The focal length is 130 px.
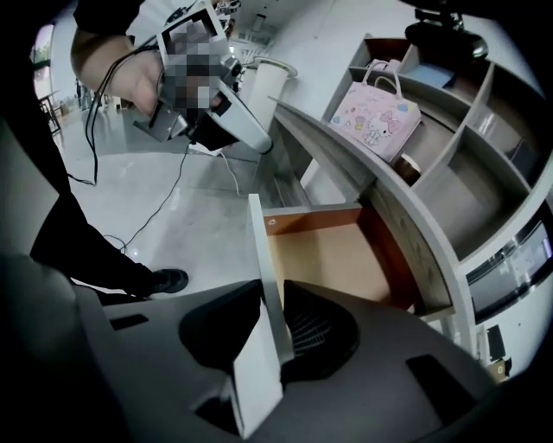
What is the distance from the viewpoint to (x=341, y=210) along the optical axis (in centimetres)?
18.7

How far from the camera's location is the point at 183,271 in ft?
1.799

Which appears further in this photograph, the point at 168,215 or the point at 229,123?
the point at 168,215

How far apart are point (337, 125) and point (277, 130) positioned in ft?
1.002

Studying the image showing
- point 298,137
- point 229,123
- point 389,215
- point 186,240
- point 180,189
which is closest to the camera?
point 229,123

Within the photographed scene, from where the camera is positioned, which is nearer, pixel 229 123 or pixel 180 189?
pixel 229 123

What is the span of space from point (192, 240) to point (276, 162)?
697 mm

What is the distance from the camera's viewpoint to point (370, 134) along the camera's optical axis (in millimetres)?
391

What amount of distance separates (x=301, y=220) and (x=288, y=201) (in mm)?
614

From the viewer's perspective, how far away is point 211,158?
0.761m

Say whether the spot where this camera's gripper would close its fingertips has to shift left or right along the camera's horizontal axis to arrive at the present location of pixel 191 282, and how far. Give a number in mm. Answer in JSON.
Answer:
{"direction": "left", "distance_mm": 414}

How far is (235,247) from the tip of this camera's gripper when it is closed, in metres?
0.679

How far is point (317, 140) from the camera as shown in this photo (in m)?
0.284

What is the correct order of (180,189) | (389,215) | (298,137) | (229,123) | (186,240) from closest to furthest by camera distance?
1. (229,123)
2. (389,215)
3. (298,137)
4. (186,240)
5. (180,189)

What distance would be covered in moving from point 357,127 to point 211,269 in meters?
0.969

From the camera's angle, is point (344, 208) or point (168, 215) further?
point (168, 215)

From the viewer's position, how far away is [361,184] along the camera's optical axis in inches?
7.33

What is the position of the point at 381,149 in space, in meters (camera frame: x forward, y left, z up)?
(0.363, -0.384, 0.252)

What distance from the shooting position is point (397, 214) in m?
0.143

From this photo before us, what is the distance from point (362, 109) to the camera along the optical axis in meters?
0.394

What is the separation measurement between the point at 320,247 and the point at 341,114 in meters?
0.676

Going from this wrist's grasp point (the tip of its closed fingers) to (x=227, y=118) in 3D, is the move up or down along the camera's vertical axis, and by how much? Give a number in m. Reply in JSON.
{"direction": "up", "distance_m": 0.158}

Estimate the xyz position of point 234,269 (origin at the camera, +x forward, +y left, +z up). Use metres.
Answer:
(0.658, 0.225, -0.276)

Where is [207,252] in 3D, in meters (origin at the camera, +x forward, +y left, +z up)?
(0.663, 0.381, -0.188)

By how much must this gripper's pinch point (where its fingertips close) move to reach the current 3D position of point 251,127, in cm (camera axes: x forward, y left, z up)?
(1.7, 1.9, 15.2)

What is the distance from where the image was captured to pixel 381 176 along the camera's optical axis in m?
0.124

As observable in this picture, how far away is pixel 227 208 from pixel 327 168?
2.514 ft
